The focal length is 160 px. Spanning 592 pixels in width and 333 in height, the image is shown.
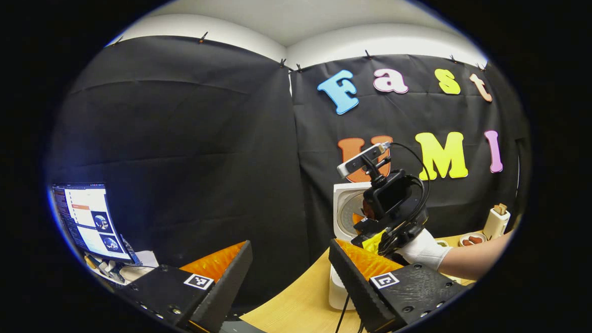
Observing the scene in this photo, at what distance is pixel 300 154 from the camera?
3.310 feet

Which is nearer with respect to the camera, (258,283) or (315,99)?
(258,283)

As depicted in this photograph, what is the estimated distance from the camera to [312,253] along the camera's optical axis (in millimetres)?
918

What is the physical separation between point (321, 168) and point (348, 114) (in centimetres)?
41.3

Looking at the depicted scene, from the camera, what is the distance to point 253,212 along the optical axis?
739mm

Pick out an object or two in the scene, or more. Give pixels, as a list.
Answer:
- laptop (86, 220)
- chopstick holder (496, 221)
- wooden table (301, 306)

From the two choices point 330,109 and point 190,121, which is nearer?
point 190,121

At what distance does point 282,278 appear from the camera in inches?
30.68

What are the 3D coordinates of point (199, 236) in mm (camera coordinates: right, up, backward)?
(-407, -334, -531)

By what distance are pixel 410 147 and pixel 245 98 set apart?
3.029 feet

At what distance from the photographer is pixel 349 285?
0.261 ft

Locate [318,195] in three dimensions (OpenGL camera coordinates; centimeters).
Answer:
(13.6, -19.4, -92.9)

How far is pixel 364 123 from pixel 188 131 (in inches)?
35.44

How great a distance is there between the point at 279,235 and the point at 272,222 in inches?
4.10

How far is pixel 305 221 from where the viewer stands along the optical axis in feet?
3.211

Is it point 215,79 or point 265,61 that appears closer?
point 215,79

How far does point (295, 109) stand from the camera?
3.427 ft

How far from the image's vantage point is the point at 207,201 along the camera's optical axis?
0.585 m
